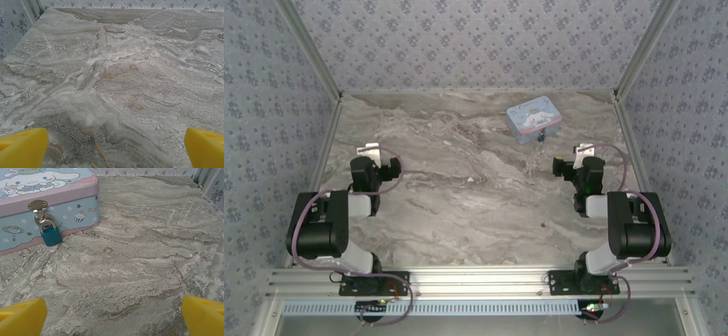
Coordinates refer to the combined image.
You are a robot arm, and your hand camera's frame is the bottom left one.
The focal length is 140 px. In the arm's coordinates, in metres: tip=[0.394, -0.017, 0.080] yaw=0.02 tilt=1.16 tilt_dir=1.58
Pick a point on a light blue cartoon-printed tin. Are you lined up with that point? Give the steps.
Light blue cartoon-printed tin: at (45, 203)
Where the gripper would land if lowered straight down: (112, 326)
Offset right in the picture ≈ -0.084 m
Offset up in the picture ≈ 0.125 m
Picture right, in the arm's axes = (cos(yaw), sin(yaw)) = (cos(0.02), sin(0.02)) = (1.000, 0.020)
Picture up, in the arm's axes = (-sin(yaw), cos(yaw)) = (-0.020, 1.000)
Move = offset right * picture right + offset up * picture up = -0.084 * (1.000, 0.020) + 0.125 * (-0.020, 1.000) = (-0.087, 0.123) m
Goal = tip + move = (0.394, -0.017) + (-0.087, 0.123) = (0.307, 0.106) m
Distance to move = sqrt((-0.087)^2 + 0.123^2) = 0.151 m
Lined up (within 0.02 m)? 0.151 >= 0.02, so no
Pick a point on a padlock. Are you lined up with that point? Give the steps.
Padlock: at (51, 235)
Where the gripper would land if lowered straight down: (112, 326)
Offset right in the picture ≈ -0.087 m
Offset up in the picture ≈ 0.115 m
Picture right, in the arm's axes = (cos(yaw), sin(yaw)) = (cos(0.02), sin(0.02)) = (1.000, 0.020)
Picture up, in the arm's axes = (-sin(yaw), cos(yaw)) = (-0.020, 1.000)
Move = offset right * picture right + offset up * picture up = -0.087 * (1.000, 0.020) + 0.115 * (-0.020, 1.000) = (-0.089, 0.113) m
Goal = tip + move = (0.394, -0.017) + (-0.089, 0.113) = (0.305, 0.096) m
Distance to move = sqrt((-0.089)^2 + 0.113^2) = 0.144 m
Lined up (within 0.02 m)? 0.144 >= 0.02, so no
